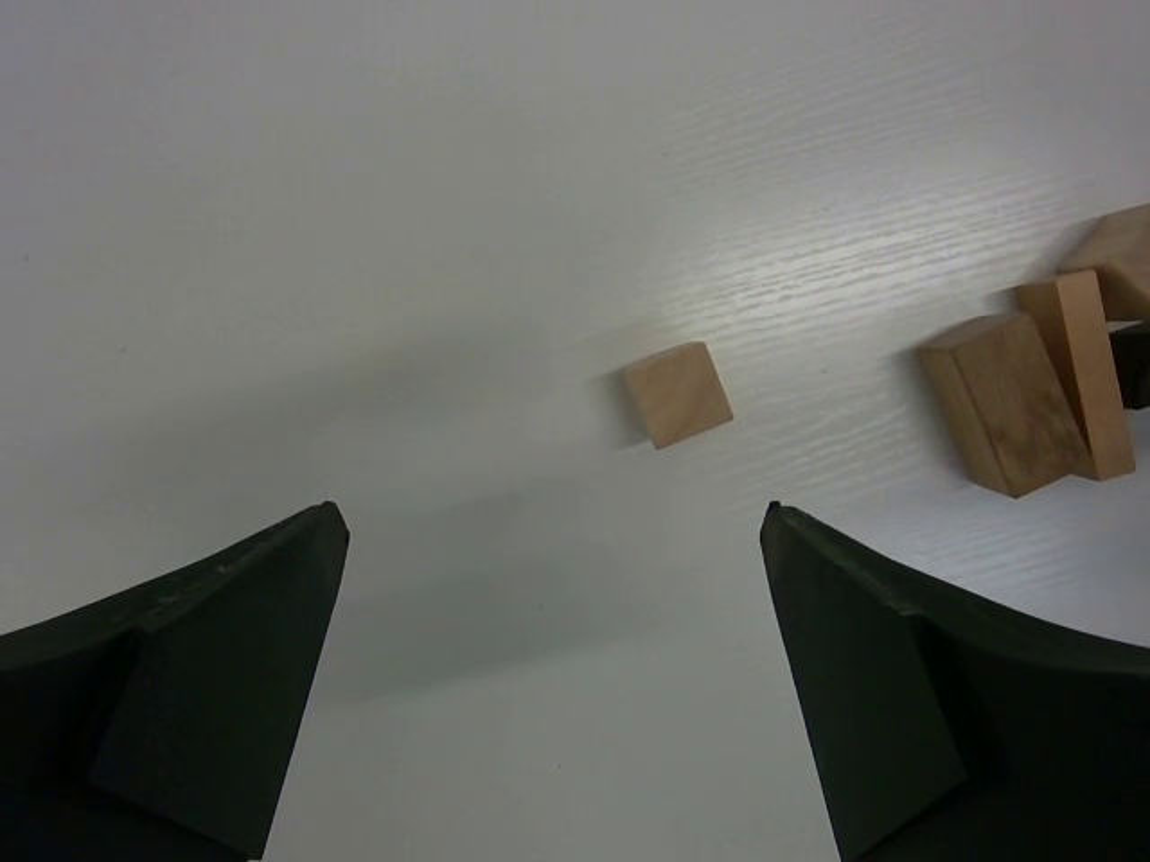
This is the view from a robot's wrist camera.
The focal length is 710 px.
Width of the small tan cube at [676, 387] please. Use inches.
1 in wide.
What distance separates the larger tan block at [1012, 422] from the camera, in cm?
Approximately 24 cm.
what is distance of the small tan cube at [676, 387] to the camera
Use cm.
The depth is 24 cm.
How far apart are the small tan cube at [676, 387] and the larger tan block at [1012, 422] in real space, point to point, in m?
Roughly 0.12 m.
